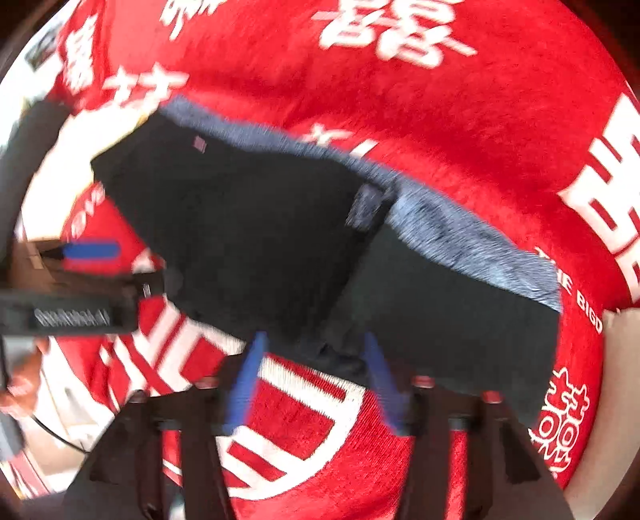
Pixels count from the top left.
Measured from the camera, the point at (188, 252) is 19.9 cm away.
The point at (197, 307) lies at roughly 17.6 cm from the camera.
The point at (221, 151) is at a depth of 25.2 cm.
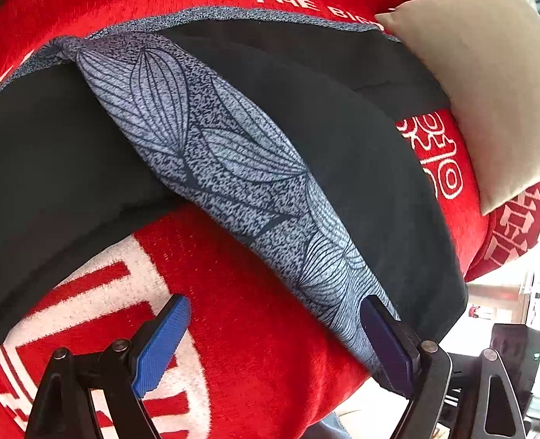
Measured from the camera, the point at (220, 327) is 11.5 cm away.
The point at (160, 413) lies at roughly 9.4 cm from the camera.
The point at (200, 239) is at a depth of 11.7 cm.
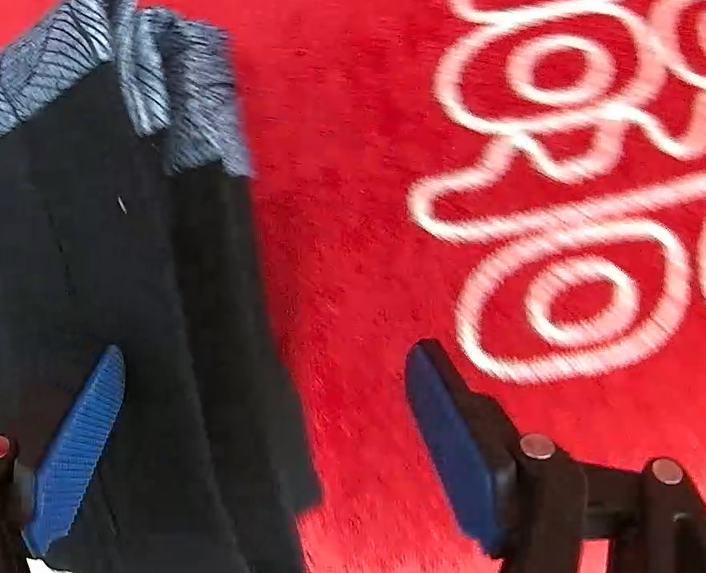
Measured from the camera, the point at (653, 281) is 14.5 cm away.
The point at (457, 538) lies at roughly 17.2 cm from the camera.
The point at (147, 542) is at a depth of 11.7 cm.
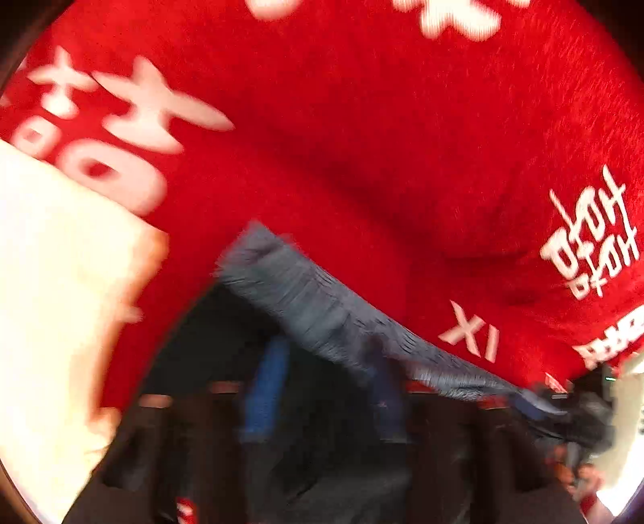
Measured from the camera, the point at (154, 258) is 15.0 cm away.
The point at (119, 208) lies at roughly 14.3 cm from the camera.
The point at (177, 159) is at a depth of 17.3 cm.
